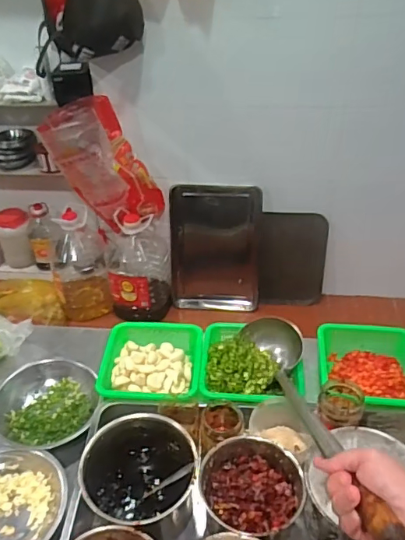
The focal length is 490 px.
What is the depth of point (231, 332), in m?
0.835
